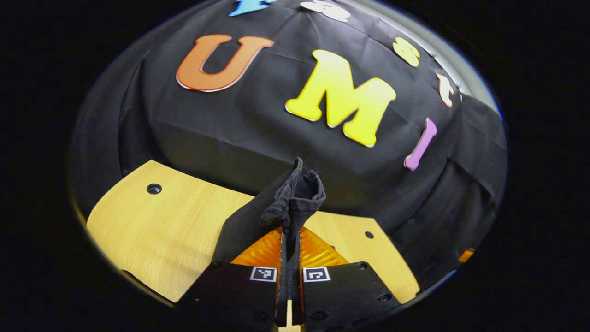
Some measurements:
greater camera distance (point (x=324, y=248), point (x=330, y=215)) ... Point (x=330, y=215)
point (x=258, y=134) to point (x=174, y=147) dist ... 31.0 cm
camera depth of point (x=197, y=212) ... 31.6 cm
